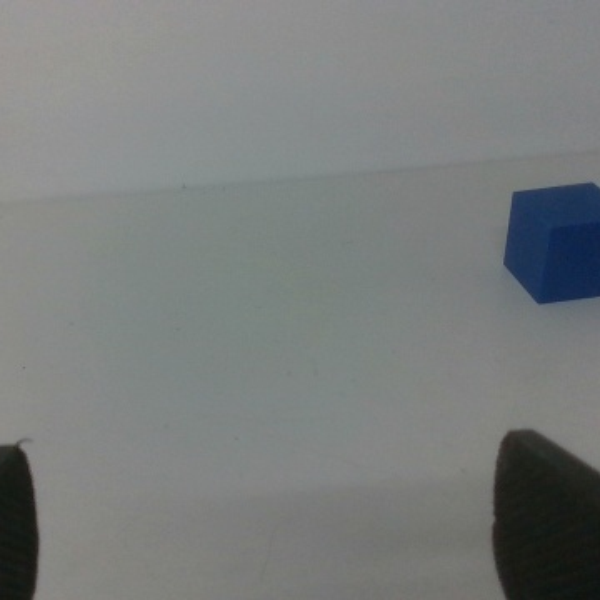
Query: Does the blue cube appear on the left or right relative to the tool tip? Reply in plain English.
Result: Measured against the claw, the blue cube lies right.
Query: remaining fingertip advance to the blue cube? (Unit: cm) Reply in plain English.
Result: The along-axis distance from the fingertips to the blue cube works out to 29.4 cm.
